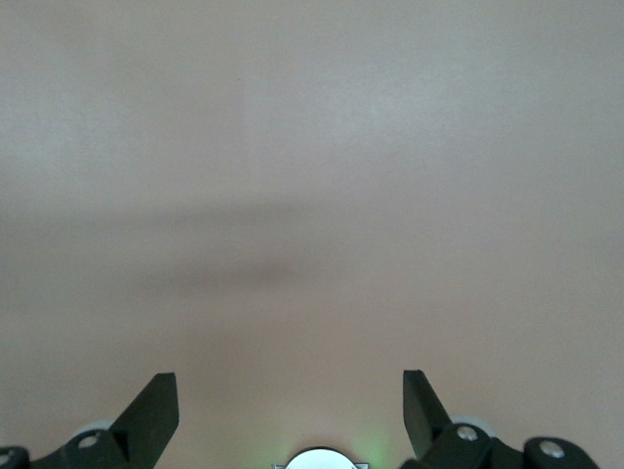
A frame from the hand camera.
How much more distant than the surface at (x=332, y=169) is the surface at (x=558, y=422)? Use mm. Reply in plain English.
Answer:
Close to 95 mm.
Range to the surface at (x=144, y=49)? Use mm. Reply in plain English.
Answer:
Depth: 584 mm.
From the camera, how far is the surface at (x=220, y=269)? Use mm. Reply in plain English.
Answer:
Estimated at 663 mm.
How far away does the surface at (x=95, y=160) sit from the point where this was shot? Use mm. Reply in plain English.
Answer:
It's 625 mm away.
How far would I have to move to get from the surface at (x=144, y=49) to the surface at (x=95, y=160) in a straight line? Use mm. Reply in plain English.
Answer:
193 mm or so.
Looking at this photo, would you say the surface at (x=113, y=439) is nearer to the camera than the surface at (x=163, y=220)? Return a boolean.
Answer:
true
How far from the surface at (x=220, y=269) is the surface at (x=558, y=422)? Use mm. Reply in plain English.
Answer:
It's about 692 mm.
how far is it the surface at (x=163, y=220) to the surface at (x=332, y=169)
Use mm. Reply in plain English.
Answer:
The distance is about 296 mm.
